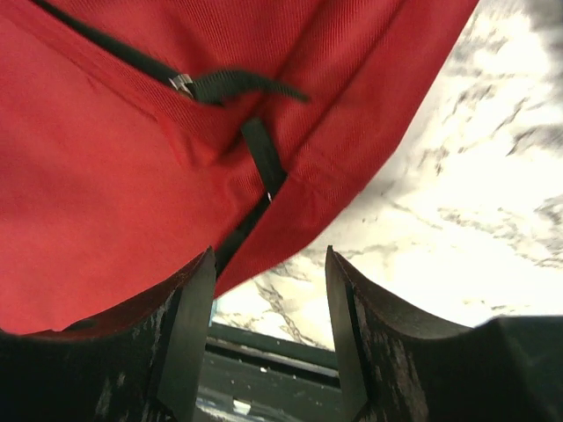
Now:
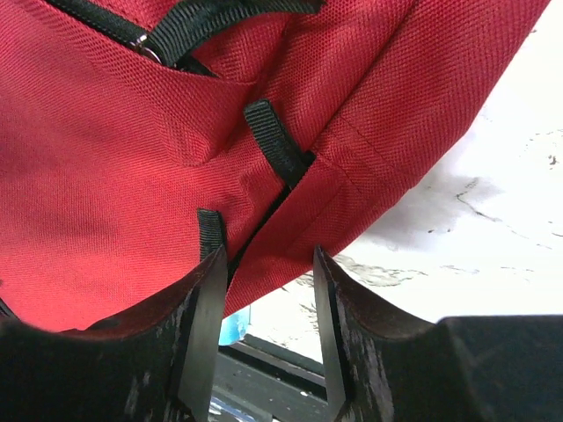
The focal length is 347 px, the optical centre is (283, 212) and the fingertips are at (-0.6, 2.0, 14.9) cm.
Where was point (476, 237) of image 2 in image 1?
[394, 223]
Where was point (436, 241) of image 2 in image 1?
[368, 227]
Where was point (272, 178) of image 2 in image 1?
[256, 182]
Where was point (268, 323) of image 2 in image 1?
[231, 308]
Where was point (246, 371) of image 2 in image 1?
[210, 358]
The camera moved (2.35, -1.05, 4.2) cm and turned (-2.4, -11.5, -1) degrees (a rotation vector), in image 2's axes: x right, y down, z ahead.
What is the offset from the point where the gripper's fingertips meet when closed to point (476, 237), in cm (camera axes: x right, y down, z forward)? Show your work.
Match in image 1: (394, 223)
Lens distortion: small
With the camera's turn undone = (394, 223) rotated by (2.4, 11.5, 1) degrees = (477, 212)
Shift in y = 212 - 237 = -25 px
Pixels from centre = 212 - 212 = 0 px
Depth = (focal length × move down - pixels from centre × move ahead) / shift = (347 × (-1.05) - 0 × 4.2) / (-25) = (-364.35 - 0) / (-25) = -364.35 / (-25) = 14.6 cm
Right of the camera = (x - centre x) × depth / focal length = (476 - 283) × 14.6 / 347 = 8.1 cm
Down from the camera = (y - centre y) × depth / focal length = (237 - 212) × 14.6 / 347 = 1.1 cm
From the fingertips = (right, down, depth) - fingertips = (8.1, 1.1, 14.6) - (-0.6, 2.0, 14.9) = (8.7, -0.9, -0.3) cm
Would the fingertips close on that exact spot? no
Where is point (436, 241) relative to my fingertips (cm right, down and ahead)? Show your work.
Match in image 1: (368, 227)
Lens distortion: small
With the camera's turn undone = (368, 227) rotated by (2.4, 11.5, 1) degrees = (446, 215)
Shift in y = 215 - 241 = -26 px
Pixels from centre = 215 - 212 = 3 px
Depth = (focal length × move down - pixels from centre × move ahead) / shift = (347 × (-1.05) - 3 × 4.2) / (-26) = (-364.35 - 12.6) / (-26) = -376.95 / (-26) = 14.5 cm
Right of the camera = (x - centre x) × depth / focal length = (436 - 283) × 14.5 / 347 = 6.4 cm
Down from the camera = (y - centre y) × depth / focal length = (241 - 212) × 14.5 / 347 = 1.2 cm
From the fingertips = (right, down, depth) - fingertips = (6.4, 1.2, 14.5) - (-0.6, 2.0, 14.9) = (7.0, -0.8, -0.4) cm
Would the fingertips close on that exact spot? no
